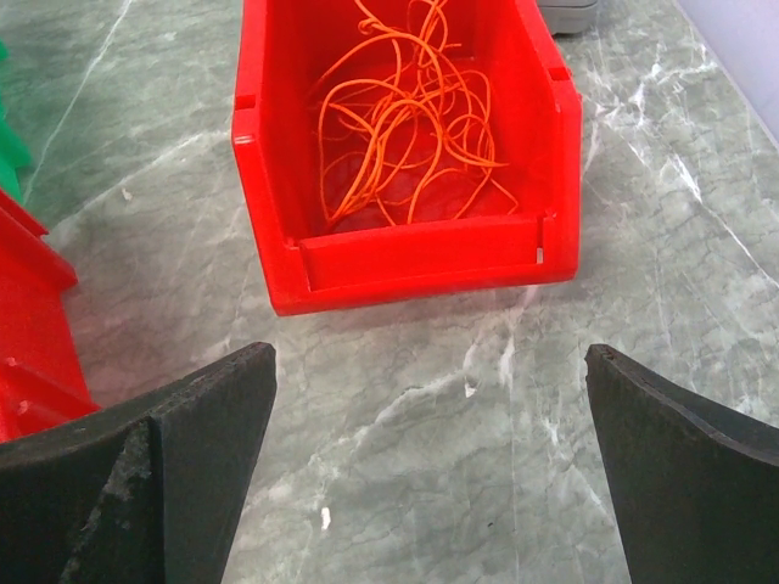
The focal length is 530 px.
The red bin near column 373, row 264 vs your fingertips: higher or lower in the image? Higher.
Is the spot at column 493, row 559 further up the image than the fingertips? No.
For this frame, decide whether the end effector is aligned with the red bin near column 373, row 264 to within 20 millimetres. No.
